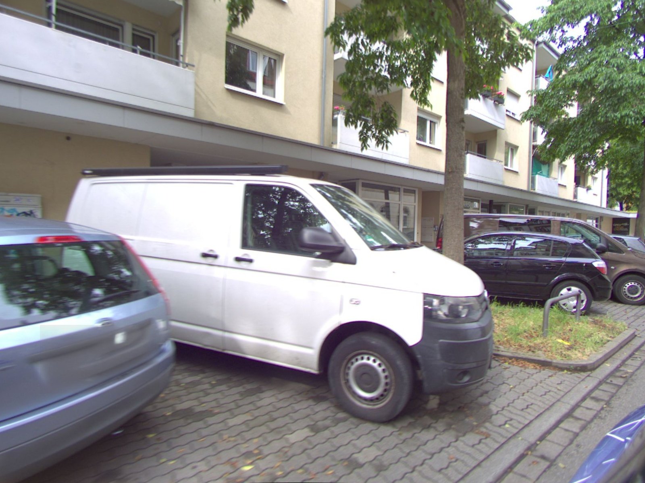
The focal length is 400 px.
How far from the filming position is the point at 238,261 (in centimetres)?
355

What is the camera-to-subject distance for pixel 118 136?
7.97 metres

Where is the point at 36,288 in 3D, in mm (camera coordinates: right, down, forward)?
(-1629, 260, 2178)

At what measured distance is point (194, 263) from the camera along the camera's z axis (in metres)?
3.72

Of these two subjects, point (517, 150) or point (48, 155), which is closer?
point (48, 155)

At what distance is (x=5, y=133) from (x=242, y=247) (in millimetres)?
6366

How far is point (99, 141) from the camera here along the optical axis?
8.03m

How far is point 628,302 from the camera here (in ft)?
30.0

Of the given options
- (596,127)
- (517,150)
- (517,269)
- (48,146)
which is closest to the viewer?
(48,146)

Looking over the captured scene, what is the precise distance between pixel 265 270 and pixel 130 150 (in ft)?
21.7

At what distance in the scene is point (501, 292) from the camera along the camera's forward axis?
26.0ft

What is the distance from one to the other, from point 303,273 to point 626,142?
2226 cm

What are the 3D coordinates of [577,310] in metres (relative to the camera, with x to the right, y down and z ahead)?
(4.04, 1.05, 6.66)

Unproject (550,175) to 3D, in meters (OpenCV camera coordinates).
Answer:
(14.11, -3.94, 25.75)

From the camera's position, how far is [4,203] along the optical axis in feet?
22.0

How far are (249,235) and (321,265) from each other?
81cm

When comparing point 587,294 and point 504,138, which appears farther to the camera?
point 504,138

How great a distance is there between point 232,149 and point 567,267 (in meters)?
7.18

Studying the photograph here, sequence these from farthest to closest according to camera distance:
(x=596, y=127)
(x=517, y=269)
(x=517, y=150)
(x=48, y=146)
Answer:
(x=517, y=150)
(x=596, y=127)
(x=517, y=269)
(x=48, y=146)

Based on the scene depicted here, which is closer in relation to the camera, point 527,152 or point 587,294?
point 587,294

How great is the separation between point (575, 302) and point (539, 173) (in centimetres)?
1920

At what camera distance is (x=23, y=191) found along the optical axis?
23.5ft

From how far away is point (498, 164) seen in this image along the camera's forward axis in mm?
20222
